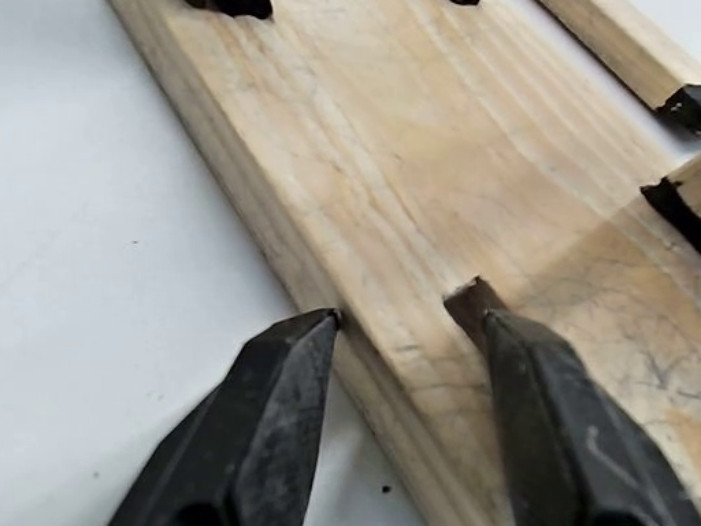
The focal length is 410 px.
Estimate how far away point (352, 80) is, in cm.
13.4
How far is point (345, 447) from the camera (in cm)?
10.6
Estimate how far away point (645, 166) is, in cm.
16.7
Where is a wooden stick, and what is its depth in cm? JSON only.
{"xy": [640, 52], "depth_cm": 24.1}
